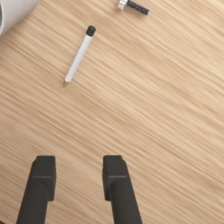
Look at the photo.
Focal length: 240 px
In the plane perpendicular to the gripper's axis, the tool must move to align with the bolt by 6 centimetres to the right and 7 centimetres up.
The forward distance from the fingertips along the approach axis to the bolt is 19 centimetres.
The approach-axis offset between the TCP and the pencil is 22 centimetres.
